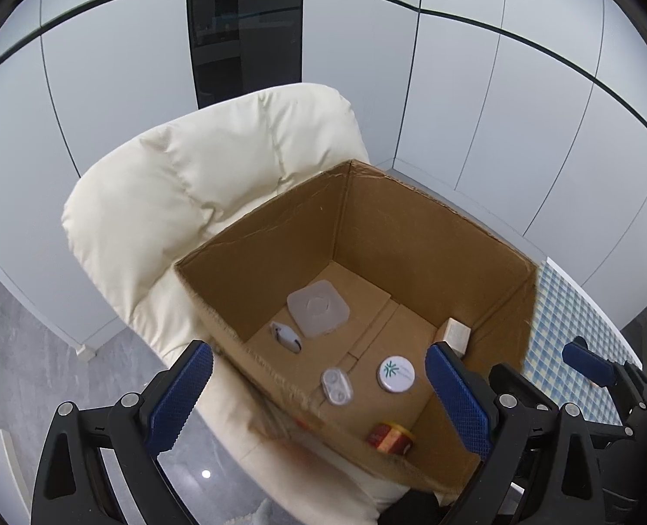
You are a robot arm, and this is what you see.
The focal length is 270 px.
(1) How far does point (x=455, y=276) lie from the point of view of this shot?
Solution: 342 mm
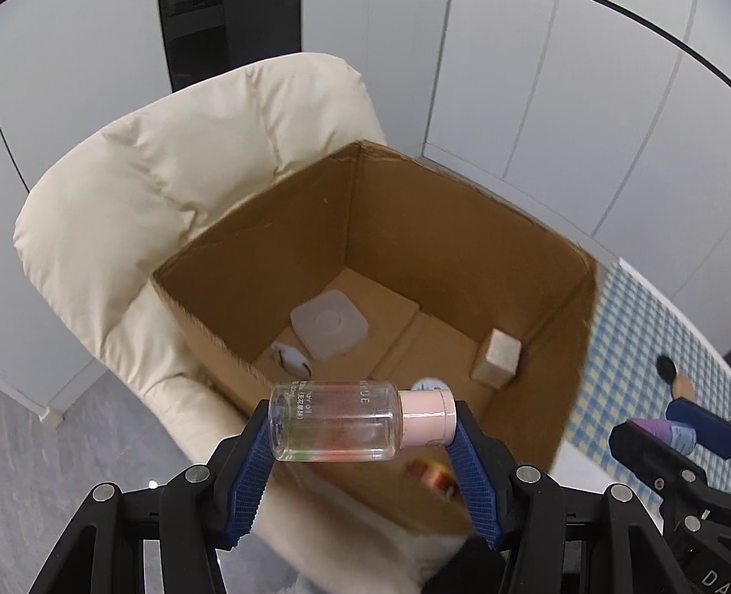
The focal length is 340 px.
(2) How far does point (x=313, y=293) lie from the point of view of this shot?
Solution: 465 mm
